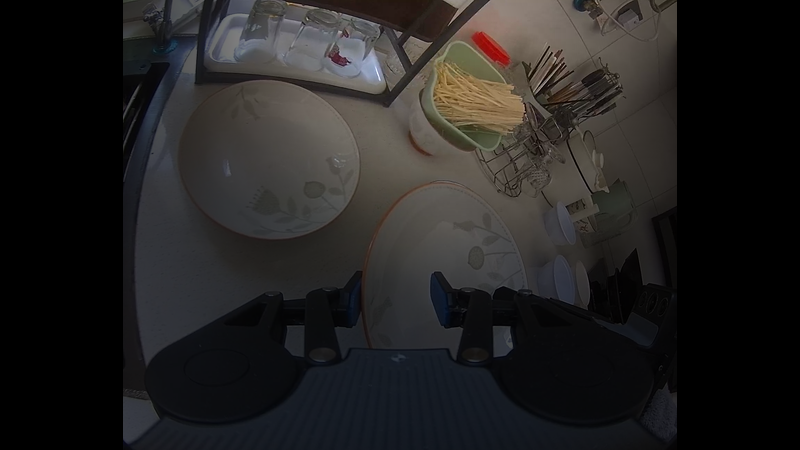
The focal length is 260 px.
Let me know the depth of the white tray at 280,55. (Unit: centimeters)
28.6 centimetres
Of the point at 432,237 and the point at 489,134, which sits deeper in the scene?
The point at 489,134
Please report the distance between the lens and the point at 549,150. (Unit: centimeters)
44.4 centimetres
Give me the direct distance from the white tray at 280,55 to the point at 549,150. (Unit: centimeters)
50.1 centimetres
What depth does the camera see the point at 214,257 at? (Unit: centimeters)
18.1 centimetres
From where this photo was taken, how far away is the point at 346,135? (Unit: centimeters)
27.5 centimetres
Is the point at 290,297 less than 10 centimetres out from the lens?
Nope
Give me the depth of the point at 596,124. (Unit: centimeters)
87.6 centimetres
